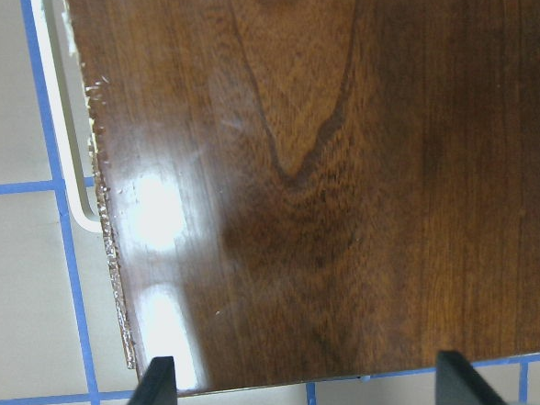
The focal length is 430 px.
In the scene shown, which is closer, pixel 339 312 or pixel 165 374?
pixel 165 374

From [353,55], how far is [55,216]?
355 mm

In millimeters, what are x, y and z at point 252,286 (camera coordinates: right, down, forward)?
(-10, 47, 234)

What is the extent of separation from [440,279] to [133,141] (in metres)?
0.181

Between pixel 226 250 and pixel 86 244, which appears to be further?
pixel 86 244

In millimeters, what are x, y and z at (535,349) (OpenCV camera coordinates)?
(154, 85, 244)

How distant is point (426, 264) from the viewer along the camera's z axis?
0.234 meters

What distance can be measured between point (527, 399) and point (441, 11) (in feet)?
1.610

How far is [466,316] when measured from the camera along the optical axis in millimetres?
239

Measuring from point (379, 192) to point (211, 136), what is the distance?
0.093 meters

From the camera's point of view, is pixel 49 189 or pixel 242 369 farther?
pixel 49 189

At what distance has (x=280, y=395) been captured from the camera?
47.3cm

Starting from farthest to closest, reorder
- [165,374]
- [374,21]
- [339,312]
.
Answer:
[339,312] → [374,21] → [165,374]

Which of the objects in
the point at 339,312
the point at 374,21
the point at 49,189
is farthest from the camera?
the point at 49,189

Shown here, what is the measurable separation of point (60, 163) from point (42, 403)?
273mm

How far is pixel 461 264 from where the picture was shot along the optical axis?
23.4cm

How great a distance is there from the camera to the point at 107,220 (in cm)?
22.6

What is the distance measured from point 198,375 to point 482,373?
40.8cm

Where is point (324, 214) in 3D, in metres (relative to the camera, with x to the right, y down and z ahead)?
(0.029, 0.006, 0.228)

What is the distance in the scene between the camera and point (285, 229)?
0.229 meters

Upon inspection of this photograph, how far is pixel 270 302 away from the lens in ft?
0.773

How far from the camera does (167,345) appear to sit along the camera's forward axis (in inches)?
9.37

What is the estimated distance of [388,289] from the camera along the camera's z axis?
236mm
